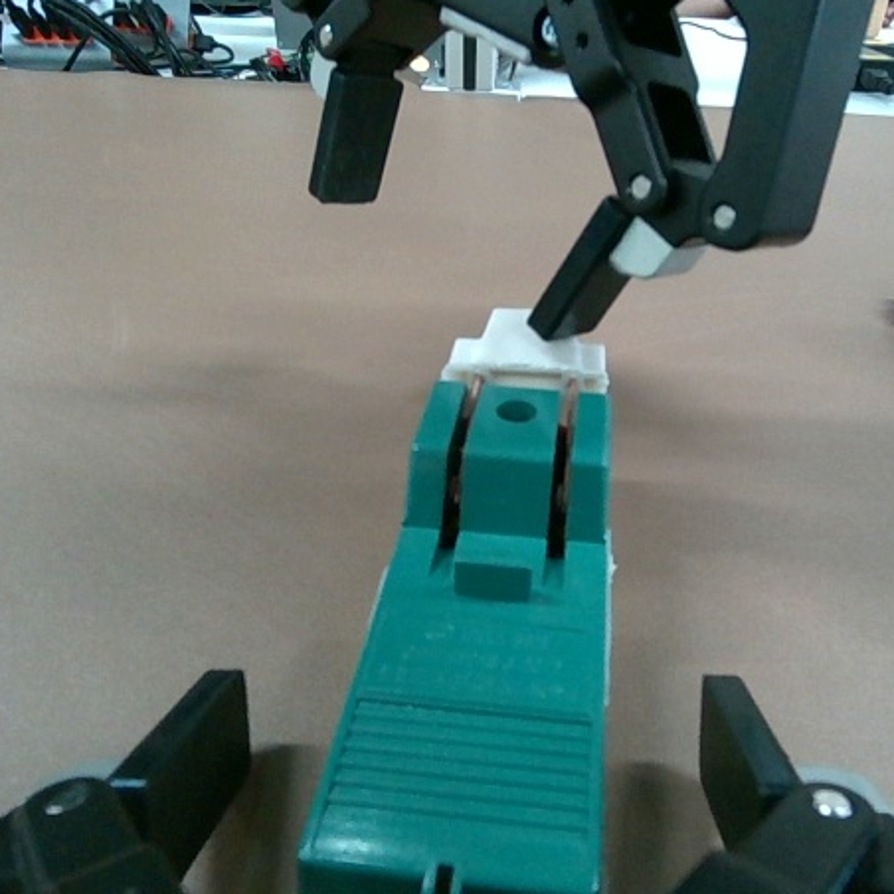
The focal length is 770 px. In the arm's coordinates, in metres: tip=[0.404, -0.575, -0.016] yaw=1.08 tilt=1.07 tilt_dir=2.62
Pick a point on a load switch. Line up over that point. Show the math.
Load switch: at (501, 598)
Where the gripper would land: (476, 717)
Offset right in the image ~ 0.004 m
Offset up in the image ~ 0.000 m
Image right, in the arm's axes = (cos(yaw), sin(yaw)) = (cos(1.08), sin(1.08)) = (0.471, 0.882)
Image up, in the arm's axes = (-sin(yaw), cos(yaw)) = (-0.882, 0.471)
Move = offset right * image right + offset up * image up = 0.004 * (0.471, 0.882) + 0.000 * (-0.882, 0.471) = (0.002, 0.004) m
New position = tip + move = (0.404, -0.575) + (0.002, 0.004) = (0.406, -0.571) m
Length of the move = sqrt(0.002**2 + 0.004**2) = 0.004 m
Lined up already (within 0.02 m)? 0.004 < 0.02, so yes
